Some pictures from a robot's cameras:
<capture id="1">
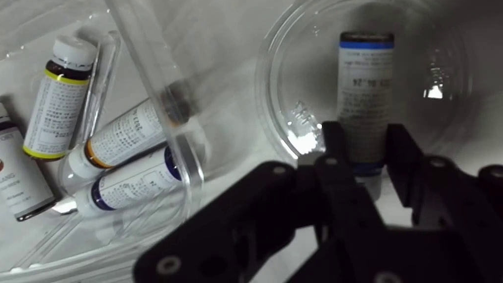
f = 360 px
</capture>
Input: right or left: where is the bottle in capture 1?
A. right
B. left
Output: B
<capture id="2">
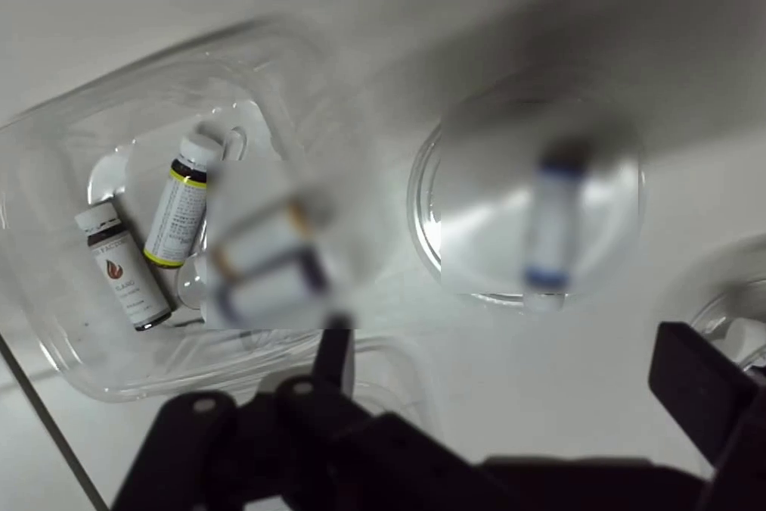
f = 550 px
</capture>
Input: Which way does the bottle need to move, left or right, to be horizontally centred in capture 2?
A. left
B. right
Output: B
